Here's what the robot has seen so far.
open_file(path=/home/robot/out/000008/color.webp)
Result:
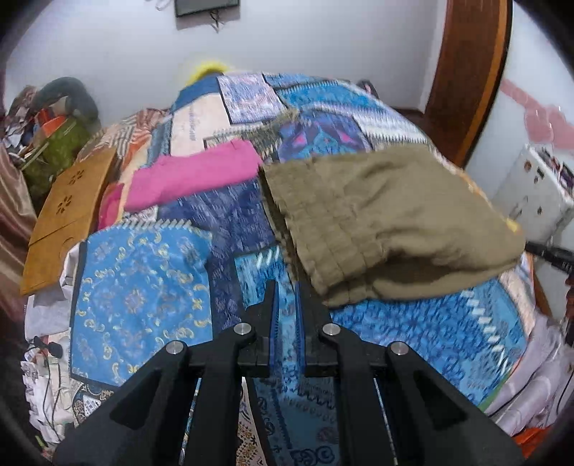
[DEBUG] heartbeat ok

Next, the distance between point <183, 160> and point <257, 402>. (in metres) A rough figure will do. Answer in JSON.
{"value_m": 0.41}

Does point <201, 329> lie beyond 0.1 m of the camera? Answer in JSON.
{"value": true}

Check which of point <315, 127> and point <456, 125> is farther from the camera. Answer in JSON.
{"value": "point <456, 125>"}

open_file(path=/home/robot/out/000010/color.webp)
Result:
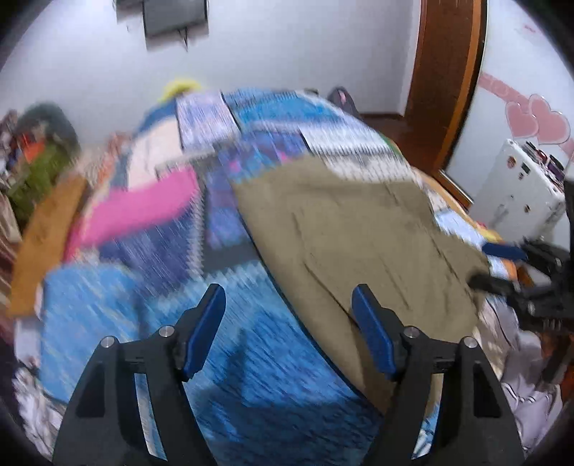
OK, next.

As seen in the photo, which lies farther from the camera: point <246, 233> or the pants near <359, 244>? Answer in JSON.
{"value": "point <246, 233>"}

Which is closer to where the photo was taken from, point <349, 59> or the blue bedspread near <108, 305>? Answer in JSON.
{"value": "blue bedspread near <108, 305>"}

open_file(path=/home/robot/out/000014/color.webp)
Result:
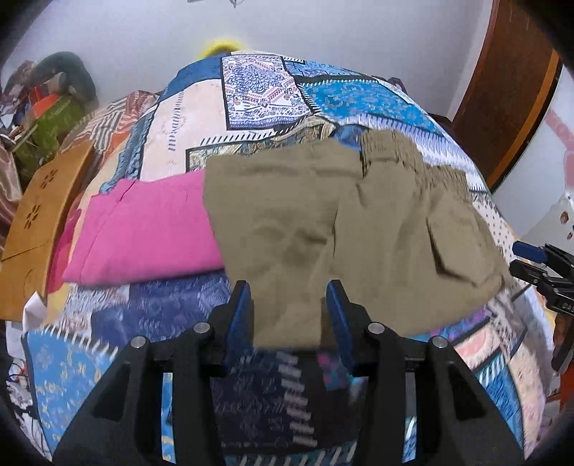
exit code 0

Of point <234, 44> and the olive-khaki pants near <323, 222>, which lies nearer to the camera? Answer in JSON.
{"value": "olive-khaki pants near <323, 222>"}

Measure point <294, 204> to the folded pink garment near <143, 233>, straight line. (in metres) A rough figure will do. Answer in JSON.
{"value_m": 0.16}

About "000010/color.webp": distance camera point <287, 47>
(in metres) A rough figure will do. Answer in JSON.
{"value_m": 1.18}

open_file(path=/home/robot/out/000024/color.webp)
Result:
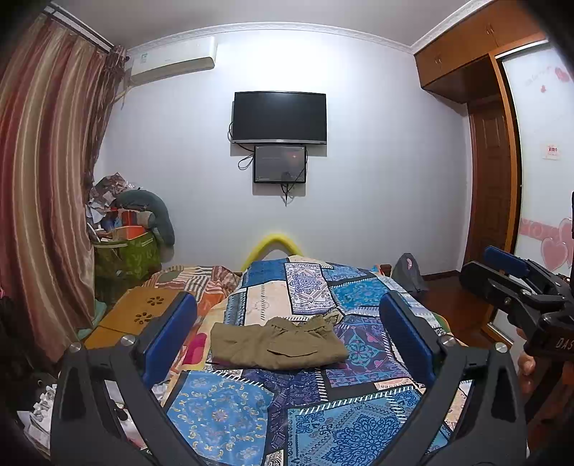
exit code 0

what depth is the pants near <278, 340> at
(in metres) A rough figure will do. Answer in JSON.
{"value_m": 0.50}

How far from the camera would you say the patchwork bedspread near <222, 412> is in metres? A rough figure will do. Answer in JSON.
{"value_m": 0.29}

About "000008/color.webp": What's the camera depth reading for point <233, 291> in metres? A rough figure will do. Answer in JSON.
{"value_m": 0.20}

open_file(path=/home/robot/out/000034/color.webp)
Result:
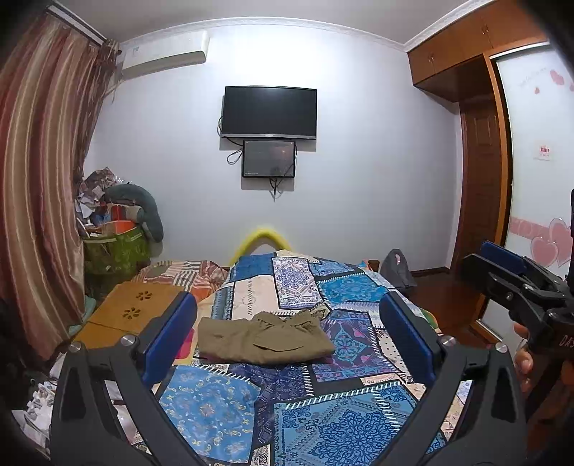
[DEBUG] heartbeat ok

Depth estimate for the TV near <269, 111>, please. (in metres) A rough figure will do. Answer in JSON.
{"value_m": 1.50}

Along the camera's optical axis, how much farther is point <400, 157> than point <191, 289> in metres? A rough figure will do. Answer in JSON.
{"value_m": 0.80}

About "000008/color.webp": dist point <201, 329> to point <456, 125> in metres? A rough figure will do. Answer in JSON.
{"value_m": 2.40}

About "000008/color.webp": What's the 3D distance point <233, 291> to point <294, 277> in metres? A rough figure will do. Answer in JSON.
{"value_m": 0.06}

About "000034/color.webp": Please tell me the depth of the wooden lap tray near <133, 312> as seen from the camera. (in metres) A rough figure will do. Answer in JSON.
{"value_m": 0.64}

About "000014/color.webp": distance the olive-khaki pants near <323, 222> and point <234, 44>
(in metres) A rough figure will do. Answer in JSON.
{"value_m": 1.36}

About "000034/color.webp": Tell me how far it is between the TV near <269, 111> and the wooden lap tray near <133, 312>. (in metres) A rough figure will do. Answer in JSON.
{"value_m": 1.56}

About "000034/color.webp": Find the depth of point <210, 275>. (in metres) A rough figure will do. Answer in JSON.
{"value_m": 1.11}

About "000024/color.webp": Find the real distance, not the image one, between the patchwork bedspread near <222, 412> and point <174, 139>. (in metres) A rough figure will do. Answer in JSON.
{"value_m": 1.87}

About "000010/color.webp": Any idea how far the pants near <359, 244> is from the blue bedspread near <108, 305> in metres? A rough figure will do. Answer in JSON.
{"value_m": 0.30}

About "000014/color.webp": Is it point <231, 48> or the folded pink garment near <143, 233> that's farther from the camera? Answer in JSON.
{"value": "point <231, 48>"}

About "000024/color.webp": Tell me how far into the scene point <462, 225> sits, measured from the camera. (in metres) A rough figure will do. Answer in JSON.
{"value_m": 1.94}

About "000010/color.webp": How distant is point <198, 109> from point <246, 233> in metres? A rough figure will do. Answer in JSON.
{"value_m": 0.57}

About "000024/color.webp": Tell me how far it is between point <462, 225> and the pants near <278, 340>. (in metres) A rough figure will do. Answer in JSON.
{"value_m": 2.51}

